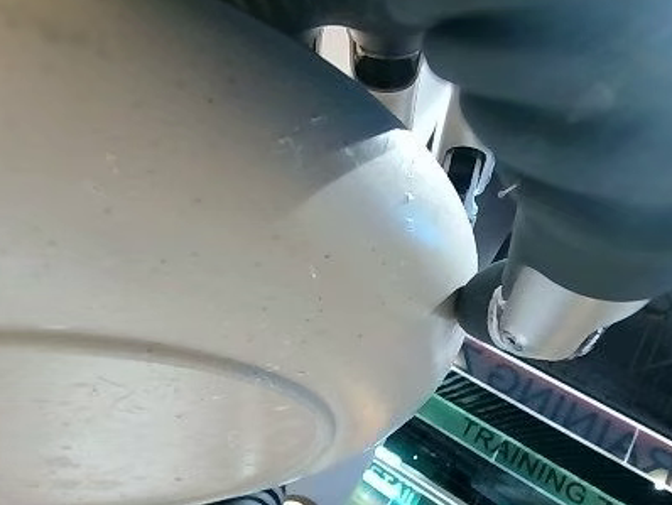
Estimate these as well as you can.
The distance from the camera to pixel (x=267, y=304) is 3 inches.
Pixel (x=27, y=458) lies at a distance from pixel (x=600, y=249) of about 5 inches.
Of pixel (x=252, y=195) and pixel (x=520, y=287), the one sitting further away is pixel (x=520, y=287).
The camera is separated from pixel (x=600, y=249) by 3 inches.
